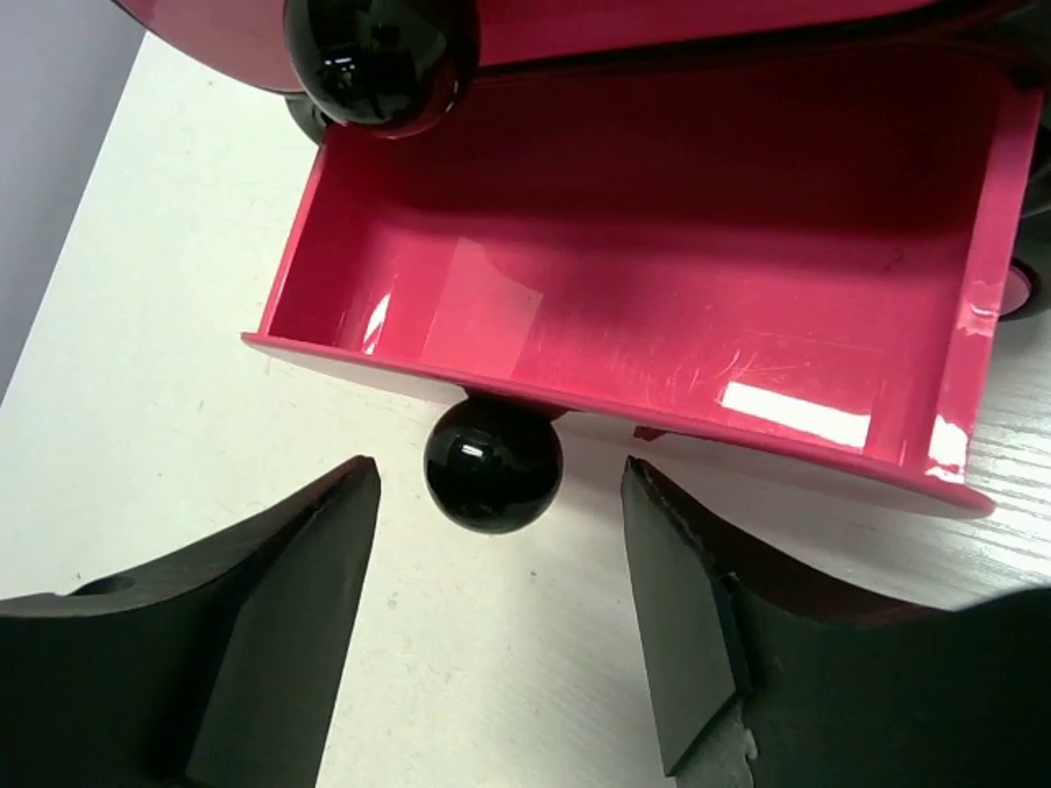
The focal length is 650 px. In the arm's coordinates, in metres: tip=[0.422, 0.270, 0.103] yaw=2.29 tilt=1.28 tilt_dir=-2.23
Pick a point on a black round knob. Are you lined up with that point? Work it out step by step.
Black round knob: at (495, 452)
Going straight down, the gripper lands at: (498, 475)
Gap right in the image ≈ 0.010 m
Gap up in the image ≈ 0.001 m
Image right, in the arm's axes = (cos(yaw), sin(yaw)) = (cos(2.29), sin(2.29)) = (-0.659, 0.752)
Image up, in the arm's axes = (-sin(yaw), cos(yaw)) = (-0.752, -0.659)
Move = gap right × image right + gap up × image up = 0.010 × (-0.659, 0.752) + 0.001 × (-0.752, -0.659) = (-0.007, 0.007) m
New position = tip + move = (0.422, 0.270) + (-0.007, 0.007) = (0.415, 0.277) m
Length of the move = √((-0.007)² + 0.007²) = 0.010 m
Lined up (within 0.02 m)? 0.010 < 0.02, so yes
